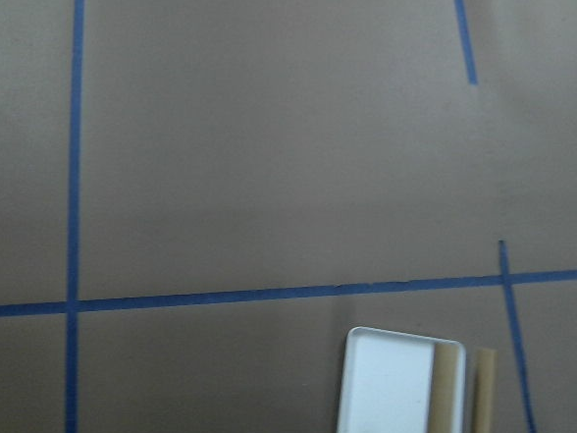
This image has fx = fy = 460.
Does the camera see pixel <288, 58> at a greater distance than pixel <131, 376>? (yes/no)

Yes

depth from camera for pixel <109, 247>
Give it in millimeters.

416 millimeters

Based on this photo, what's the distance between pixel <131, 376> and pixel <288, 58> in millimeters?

338 millimeters

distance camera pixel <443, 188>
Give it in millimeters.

453 millimeters

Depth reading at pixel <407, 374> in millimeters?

411 millimeters

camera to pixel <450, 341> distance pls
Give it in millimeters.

420 millimeters

